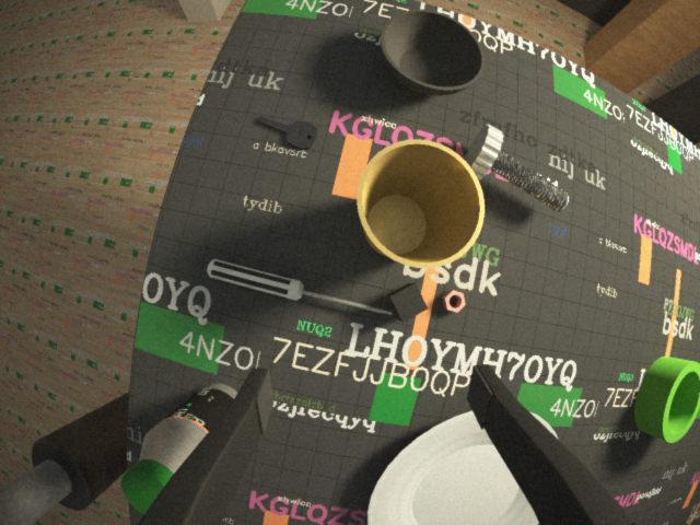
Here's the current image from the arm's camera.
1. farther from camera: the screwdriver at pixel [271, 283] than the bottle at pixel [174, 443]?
Yes
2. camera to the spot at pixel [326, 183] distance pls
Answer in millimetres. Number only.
272
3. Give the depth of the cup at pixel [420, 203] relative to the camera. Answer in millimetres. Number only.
267
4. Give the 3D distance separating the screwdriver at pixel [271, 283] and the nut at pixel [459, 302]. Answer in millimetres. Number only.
149
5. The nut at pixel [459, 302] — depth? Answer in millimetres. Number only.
268
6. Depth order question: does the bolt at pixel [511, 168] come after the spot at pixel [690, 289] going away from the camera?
No
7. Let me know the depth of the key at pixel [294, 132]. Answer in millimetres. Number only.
270
